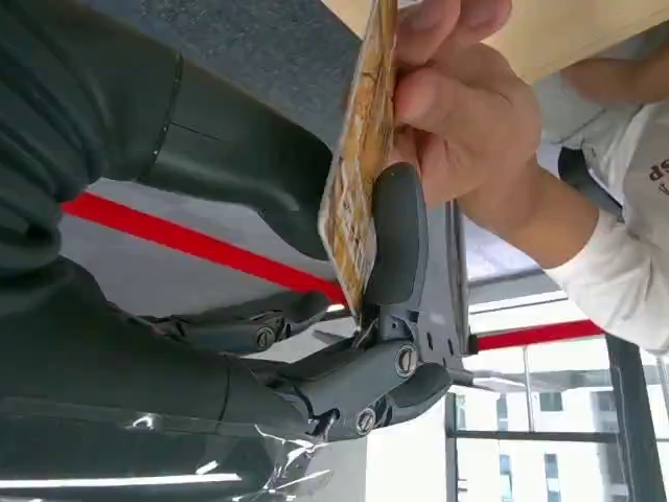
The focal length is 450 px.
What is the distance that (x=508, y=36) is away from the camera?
0.499m

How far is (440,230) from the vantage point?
139.6 centimetres

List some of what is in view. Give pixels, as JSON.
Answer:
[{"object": "yellow patterned card", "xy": [354, 200]}]

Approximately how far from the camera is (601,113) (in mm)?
739

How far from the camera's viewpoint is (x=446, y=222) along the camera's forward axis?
1.450 m

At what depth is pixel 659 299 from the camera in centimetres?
53.5

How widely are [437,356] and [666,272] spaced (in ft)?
2.150

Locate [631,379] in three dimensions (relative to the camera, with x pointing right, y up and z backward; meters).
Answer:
(1.582, -0.683, -2.253)

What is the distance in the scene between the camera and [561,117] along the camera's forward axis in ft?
2.515

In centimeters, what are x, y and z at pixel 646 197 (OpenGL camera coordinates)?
(44.9, 7.8, -60.9)

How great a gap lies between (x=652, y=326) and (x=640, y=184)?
21.2 cm

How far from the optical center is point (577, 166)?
85.6cm

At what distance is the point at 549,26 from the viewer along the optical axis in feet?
1.578
